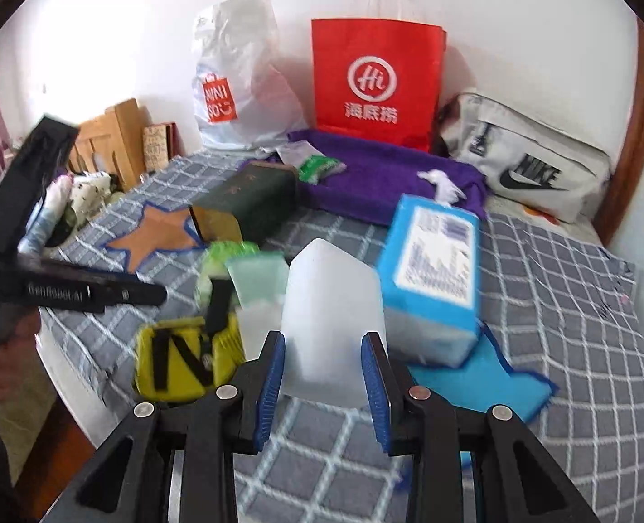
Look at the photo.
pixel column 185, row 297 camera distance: 26.4 centimeters
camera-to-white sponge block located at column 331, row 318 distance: 13.1 centimeters
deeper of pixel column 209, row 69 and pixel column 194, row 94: pixel column 194, row 94
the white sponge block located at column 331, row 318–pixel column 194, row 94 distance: 60.3 centimeters
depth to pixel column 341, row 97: 45.3 centimeters
